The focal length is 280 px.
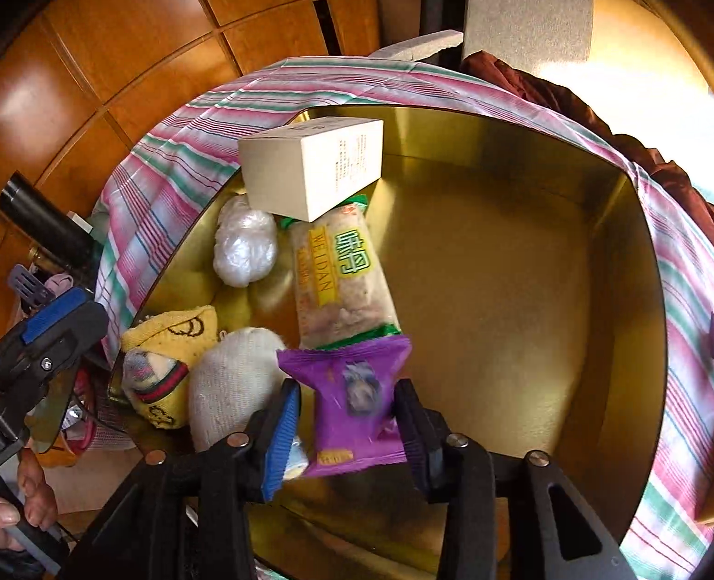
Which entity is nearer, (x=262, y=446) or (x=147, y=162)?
(x=262, y=446)

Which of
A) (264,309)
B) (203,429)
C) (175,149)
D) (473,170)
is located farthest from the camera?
(175,149)

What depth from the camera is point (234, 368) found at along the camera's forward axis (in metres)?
0.11

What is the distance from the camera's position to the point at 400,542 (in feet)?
0.32

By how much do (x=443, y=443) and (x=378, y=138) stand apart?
0.20 metres

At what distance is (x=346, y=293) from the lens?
144mm

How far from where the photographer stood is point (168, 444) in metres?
0.11

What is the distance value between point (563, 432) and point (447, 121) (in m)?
0.22

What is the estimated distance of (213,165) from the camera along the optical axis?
0.29m

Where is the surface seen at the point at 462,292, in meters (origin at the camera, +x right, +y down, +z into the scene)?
(0.062, 0.001, 0.159)

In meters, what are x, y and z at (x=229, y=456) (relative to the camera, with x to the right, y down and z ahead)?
(-0.034, 0.045, 0.062)

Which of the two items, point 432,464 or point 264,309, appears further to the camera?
point 264,309

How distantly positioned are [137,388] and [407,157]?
255mm

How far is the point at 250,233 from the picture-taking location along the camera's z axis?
0.17 m

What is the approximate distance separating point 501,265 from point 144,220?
1.174ft

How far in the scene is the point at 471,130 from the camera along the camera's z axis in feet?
0.58

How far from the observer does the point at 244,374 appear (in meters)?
0.11

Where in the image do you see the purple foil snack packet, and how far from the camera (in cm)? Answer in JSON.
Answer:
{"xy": [353, 404], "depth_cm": 9.9}
